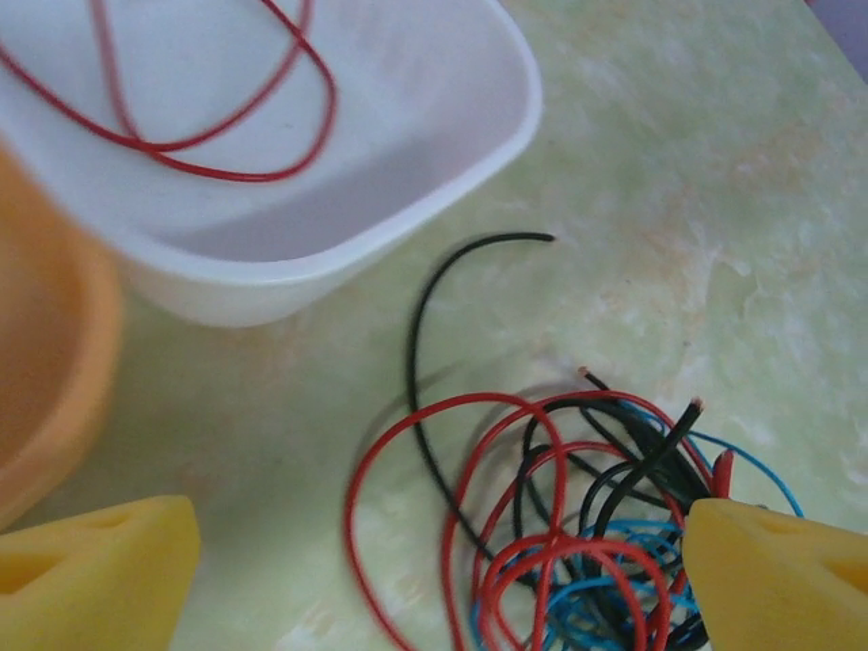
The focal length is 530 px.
If the frame stays fixed, which way must the picture move to put the orange tub at x=41, y=440 in the centre, left or right?
right
For the part of the orange tub at x=41, y=440 to be deleted by the crop, which half of the frame should be trimmed off, right or left?
left
